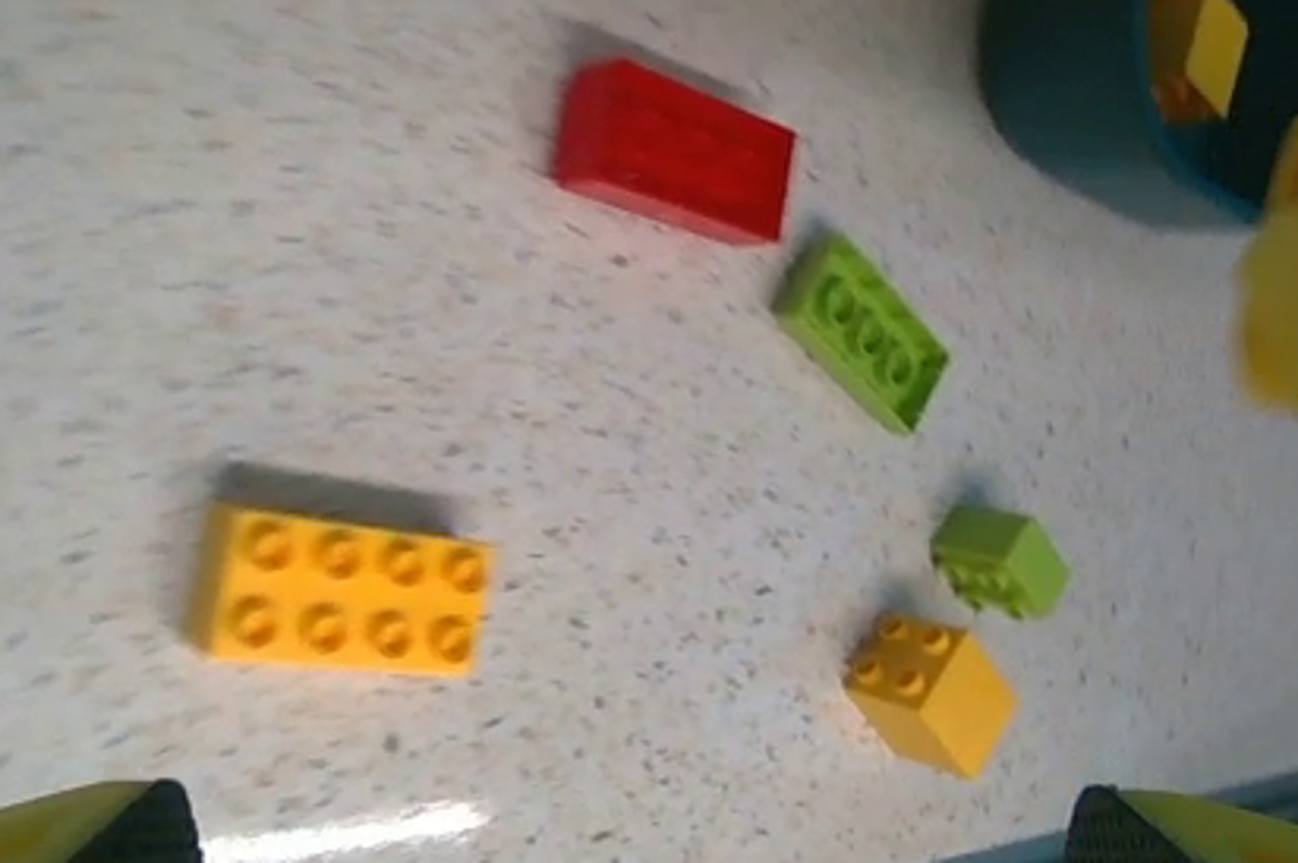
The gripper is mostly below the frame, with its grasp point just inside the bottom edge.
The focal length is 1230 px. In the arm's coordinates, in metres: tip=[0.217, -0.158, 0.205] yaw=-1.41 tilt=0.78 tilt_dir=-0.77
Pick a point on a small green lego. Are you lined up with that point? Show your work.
Small green lego: pixel (849, 319)
Going straight down, the gripper lands at: (37, 536)
Offset right in the image ≈ 0.223 m
Offset up in the image ≈ 0.047 m
Image right, in the arm's axes = (cos(yaw), sin(yaw)) = (cos(-1.41), sin(-1.41)) = (0.160, -0.987)
Image up, in the arm's axes = (-sin(yaw), cos(yaw)) = (0.987, 0.160)
Move = offset right × image right + offset up × image up = 0.223 × (0.160, -0.987) + 0.047 × (0.987, 0.160) = (0.082, -0.213) m
Target = tip + move = (0.217, -0.158) + (0.082, -0.213) = (0.299, -0.371) m
Length of the move = √(0.082² + (-0.213)²) = 0.228 m
Lined up (within 0.02 m)? 0.228 ≥ 0.02, so no
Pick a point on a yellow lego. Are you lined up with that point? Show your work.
Yellow lego: pixel (304, 590)
Going straight down, the gripper lands at: (37, 536)
Offset right in the image ≈ 0.049 m
Offset up in the image ≈ -0.013 m
Image right, in the arm's axes = (cos(yaw), sin(yaw)) = (cos(-1.41), sin(-1.41)) = (0.160, -0.987)
Image up, in the arm's axes = (-sin(yaw), cos(yaw)) = (0.987, 0.160)
Move = offset right × image right + offset up × image up = 0.049 × (0.160, -0.987) + (-0.013) × (0.987, 0.160) = (-0.005, -0.050) m
Target = tip + move = (0.217, -0.158) + (-0.005, -0.050) = (0.212, -0.208) m
Length of the move = √((-0.005)² + (-0.050)²) = 0.050 m
Lined up (within 0.02 m)? 0.050 ≥ 0.02, so no
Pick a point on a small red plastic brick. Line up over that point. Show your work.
Small red plastic brick: pixel (653, 146)
Going straight down, the gripper lands at: (37, 536)
Offset right in the image ≈ 0.140 m
Offset up in the image ≈ 0.089 m
Image right, in the arm's axes = (cos(yaw), sin(yaw)) = (cos(-1.41), sin(-1.41)) = (0.160, -0.987)
Image up, in the arm's axes = (-sin(yaw), cos(yaw)) = (0.987, 0.160)
Move = offset right × image right + offset up × image up = 0.140 × (0.160, -0.987) + 0.089 × (0.987, 0.160) = (0.110, -0.124) m
Target = tip + move = (0.217, -0.158) + (0.110, -0.124) = (0.327, -0.282) m
Length of the move = √(0.110² + (-0.124)²) = 0.166 m
Already lined up (within 0.02 m)? 0.166 ≥ 0.02, so no
